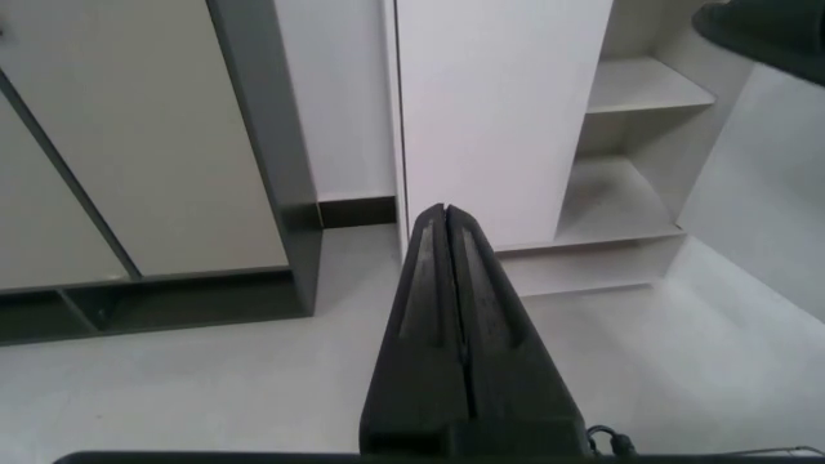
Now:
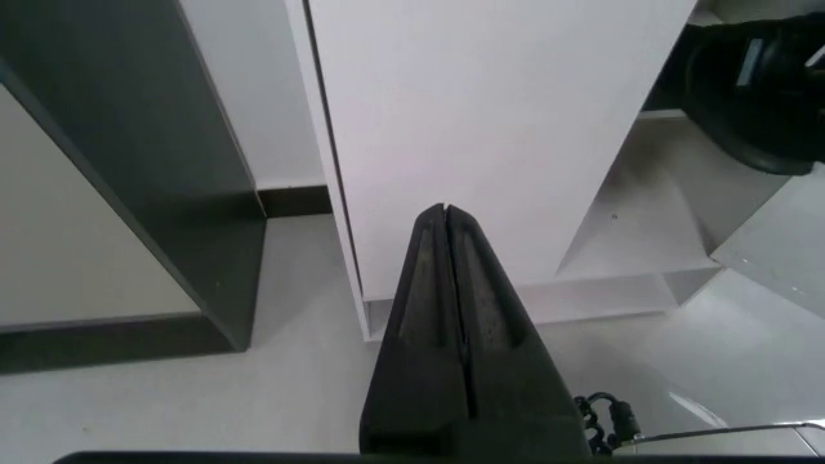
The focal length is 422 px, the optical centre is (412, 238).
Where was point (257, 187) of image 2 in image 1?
[318, 199]
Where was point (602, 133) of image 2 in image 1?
[569, 110]
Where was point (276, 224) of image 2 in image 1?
[331, 234]
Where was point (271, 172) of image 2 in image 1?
[331, 187]
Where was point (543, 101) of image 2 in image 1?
[529, 86]
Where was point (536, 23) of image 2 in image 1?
[520, 37]
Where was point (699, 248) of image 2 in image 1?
[666, 218]
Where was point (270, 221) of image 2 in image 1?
[325, 231]
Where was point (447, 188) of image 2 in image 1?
[472, 152]
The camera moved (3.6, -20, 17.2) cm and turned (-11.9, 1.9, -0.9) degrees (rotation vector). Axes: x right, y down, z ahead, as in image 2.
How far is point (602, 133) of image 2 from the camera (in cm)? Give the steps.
Match in image 1: (569, 110)
Lens distortion: small
Without the rotation = (569, 110) rotated by (11.9, -1.9, 0.9) degrees = (569, 11)
Parallax in y = 11 - 133 = -122 px
Pixels from centre = 11 - 238 = -227 px
Depth = (focal length · move down - pixels from centre · move ahead) / parallax = (422 · (-20) - (-227) · 17.2) / (-122) = (-8440 - (-3904.4)) / (-122) = -4535.6 / (-122) = 37.2 cm
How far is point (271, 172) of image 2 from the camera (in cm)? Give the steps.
Match in image 1: (331, 187)
Lens distortion: small
Without the rotation = (331, 187) rotated by (11.9, -1.9, 0.9) degrees = (314, 92)
Parallax in y = 92 - 172 = -80 px
Pixels from centre = 92 - 238 = -146 px
Depth = (focal length · move down - pixels from centre · move ahead) / parallax = (422 · (-20) - (-146) · 17.2) / (-80) = (-8440 - (-2511.2)) / (-80) = -5928.8 / (-80) = 74.1 cm
